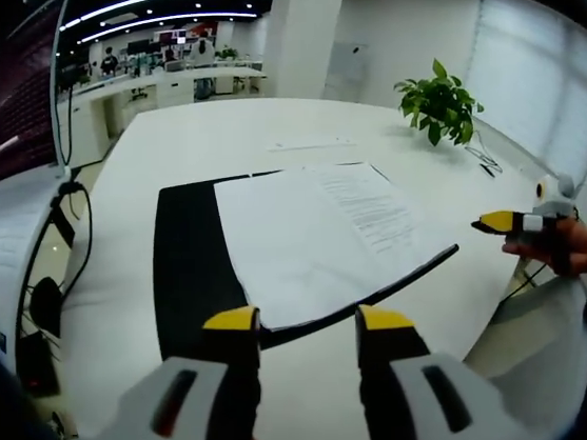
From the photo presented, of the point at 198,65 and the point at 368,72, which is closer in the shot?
the point at 368,72

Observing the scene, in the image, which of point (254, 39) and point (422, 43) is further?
point (254, 39)

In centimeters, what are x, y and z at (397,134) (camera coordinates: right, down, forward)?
(44.6, -36.7, 82.7)

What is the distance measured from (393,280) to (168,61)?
189.21 inches

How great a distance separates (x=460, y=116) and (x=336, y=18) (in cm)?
265.8

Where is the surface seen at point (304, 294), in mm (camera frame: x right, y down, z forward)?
(12, 87, 251)

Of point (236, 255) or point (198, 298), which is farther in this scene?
point (236, 255)

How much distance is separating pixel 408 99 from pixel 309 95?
2.38 m

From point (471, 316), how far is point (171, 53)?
5.18 m

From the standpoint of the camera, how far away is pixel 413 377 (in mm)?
47

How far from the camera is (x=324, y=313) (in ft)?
0.77

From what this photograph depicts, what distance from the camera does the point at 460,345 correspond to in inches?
7.82

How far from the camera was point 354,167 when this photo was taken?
0.50 meters

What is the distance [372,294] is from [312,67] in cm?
311.3

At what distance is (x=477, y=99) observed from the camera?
147.0cm

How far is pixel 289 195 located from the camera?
39.1 centimetres

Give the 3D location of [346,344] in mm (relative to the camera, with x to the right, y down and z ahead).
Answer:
(56, 139, 213)

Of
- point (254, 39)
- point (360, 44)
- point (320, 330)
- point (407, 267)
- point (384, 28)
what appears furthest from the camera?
point (254, 39)

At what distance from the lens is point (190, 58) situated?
305.5 centimetres

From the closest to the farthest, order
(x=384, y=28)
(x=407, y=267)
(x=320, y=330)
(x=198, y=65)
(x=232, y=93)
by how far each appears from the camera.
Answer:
(x=320, y=330) < (x=407, y=267) < (x=384, y=28) < (x=198, y=65) < (x=232, y=93)

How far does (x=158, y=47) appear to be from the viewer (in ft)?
10.50

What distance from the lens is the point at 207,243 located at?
0.976 ft

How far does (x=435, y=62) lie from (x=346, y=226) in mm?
930
